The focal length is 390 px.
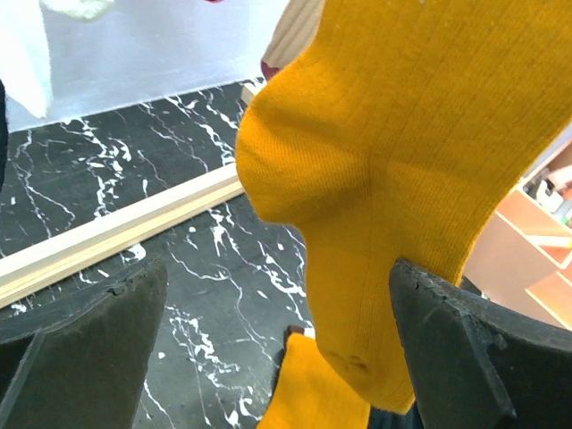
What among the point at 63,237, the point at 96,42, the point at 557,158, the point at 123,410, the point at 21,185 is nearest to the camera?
the point at 123,410

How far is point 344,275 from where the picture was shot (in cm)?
15.3

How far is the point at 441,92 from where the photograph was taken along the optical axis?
0.097m

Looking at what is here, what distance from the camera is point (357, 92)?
11.0 cm

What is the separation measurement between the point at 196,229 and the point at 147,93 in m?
0.208

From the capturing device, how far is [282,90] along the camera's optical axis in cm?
12.0

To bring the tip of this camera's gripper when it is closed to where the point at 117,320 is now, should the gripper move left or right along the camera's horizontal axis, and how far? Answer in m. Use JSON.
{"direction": "left", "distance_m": 0.042}

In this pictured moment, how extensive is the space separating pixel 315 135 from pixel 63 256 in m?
0.265

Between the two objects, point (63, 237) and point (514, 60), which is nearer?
point (514, 60)

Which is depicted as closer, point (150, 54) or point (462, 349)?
point (462, 349)

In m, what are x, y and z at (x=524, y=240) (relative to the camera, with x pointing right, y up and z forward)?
(0.234, -0.026, 0.378)

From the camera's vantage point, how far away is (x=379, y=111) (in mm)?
109

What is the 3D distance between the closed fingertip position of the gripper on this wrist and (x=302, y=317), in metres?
0.222

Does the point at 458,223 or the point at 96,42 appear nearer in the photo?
the point at 458,223

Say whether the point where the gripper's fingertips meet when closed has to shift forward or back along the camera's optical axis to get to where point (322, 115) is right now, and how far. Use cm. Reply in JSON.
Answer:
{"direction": "back", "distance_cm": 3.2}

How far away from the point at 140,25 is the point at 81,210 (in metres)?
0.212

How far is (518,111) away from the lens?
8.9cm

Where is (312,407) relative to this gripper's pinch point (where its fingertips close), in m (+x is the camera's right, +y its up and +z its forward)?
(0.023, -0.123, 0.132)

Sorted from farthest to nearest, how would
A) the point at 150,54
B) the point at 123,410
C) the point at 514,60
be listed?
the point at 150,54
the point at 123,410
the point at 514,60

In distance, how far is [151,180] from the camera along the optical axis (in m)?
0.409

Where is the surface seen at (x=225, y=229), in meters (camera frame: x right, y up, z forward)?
(-0.062, -0.015, 0.396)

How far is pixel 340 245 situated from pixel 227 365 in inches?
8.28

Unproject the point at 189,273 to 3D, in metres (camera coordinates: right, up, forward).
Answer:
(-0.088, -0.055, 0.355)

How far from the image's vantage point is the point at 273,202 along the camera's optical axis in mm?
135

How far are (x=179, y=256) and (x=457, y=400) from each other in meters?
0.305

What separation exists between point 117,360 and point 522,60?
0.407ft

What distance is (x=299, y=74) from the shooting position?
0.118m
